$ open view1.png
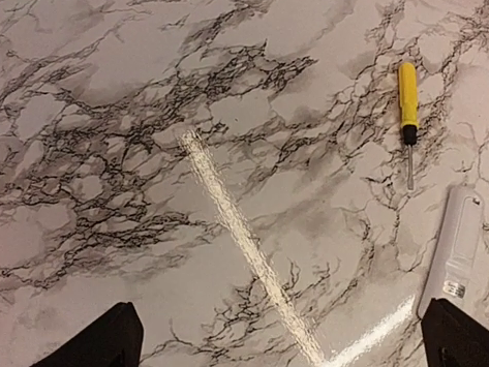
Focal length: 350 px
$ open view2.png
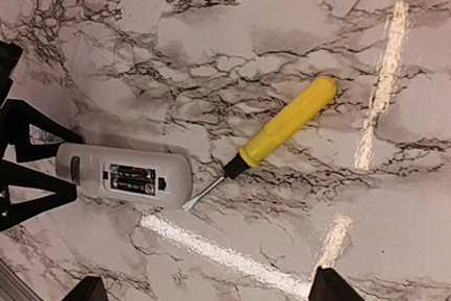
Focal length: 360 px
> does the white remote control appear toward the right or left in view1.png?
right
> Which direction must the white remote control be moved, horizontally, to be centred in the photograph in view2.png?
right
